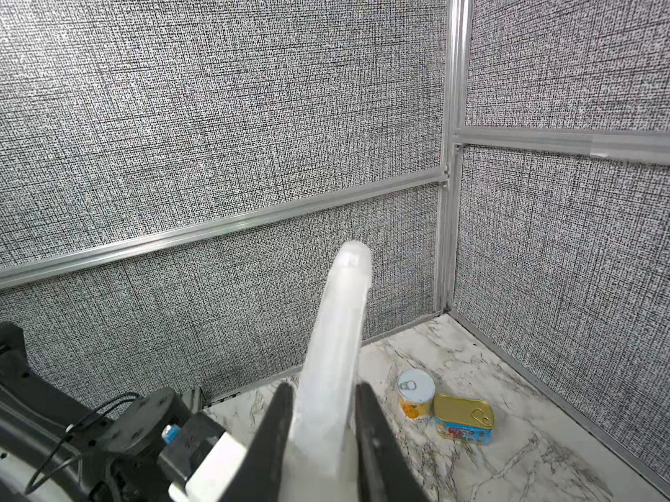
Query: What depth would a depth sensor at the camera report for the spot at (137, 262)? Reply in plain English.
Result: The z-distance from the camera to the spot at (137, 262) is 55 centimetres.
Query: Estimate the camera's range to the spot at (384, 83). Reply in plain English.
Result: The distance between the lens and the spot at (384, 83) is 60 centimetres.
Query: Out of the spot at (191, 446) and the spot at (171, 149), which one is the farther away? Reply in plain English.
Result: Looking at the spot at (191, 446) and the spot at (171, 149), the one further back is the spot at (171, 149).
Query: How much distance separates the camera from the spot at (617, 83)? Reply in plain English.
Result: In this image, the depth of the spot at (617, 83) is roughly 40 centimetres.
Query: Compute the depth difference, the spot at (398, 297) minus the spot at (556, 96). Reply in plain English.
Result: Relative to the spot at (556, 96), the spot at (398, 297) is further back by 35 centimetres.
